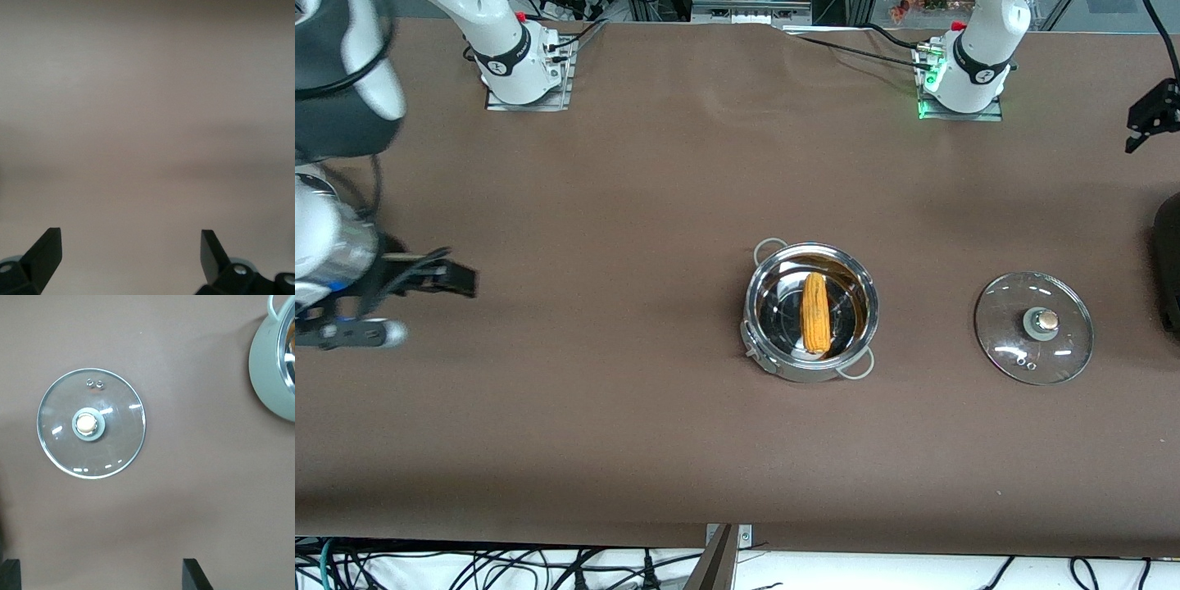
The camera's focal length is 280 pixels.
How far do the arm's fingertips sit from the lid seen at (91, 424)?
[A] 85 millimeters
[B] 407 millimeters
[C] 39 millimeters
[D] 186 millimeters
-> B
